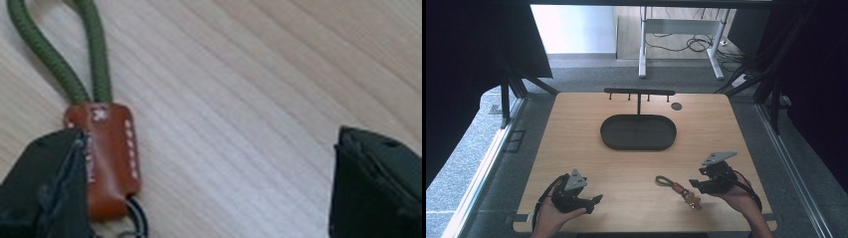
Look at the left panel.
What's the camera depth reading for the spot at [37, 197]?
It's roughly 7.5 cm from the lens.
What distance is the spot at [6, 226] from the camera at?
Its depth is about 6.8 cm.
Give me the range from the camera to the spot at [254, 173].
Close to 19.2 cm.
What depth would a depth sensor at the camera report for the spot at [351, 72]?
Maybe 21.0 cm.
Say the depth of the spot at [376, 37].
Its depth is about 21.6 cm.
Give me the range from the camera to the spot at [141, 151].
That's 19.2 cm.
